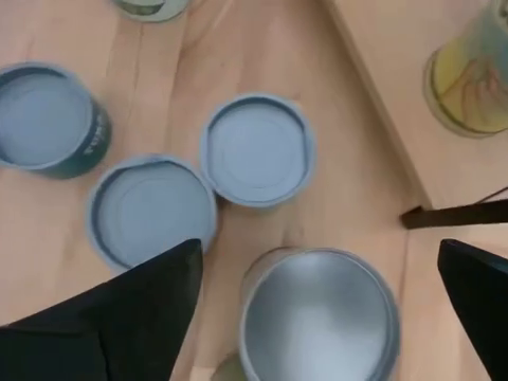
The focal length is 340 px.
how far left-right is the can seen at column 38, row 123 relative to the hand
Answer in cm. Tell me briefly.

Just about 16.2 centimeters left.

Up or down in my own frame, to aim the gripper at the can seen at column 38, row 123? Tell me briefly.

The gripper should go up.

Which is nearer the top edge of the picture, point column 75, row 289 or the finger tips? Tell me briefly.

The finger tips are closer to the top edge than point column 75, row 289.

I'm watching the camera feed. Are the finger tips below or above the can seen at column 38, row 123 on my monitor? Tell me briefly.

In the 2D image, the finger tips are below the can seen at column 38, row 123.

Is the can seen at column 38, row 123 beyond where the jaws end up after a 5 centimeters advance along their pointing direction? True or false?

True.

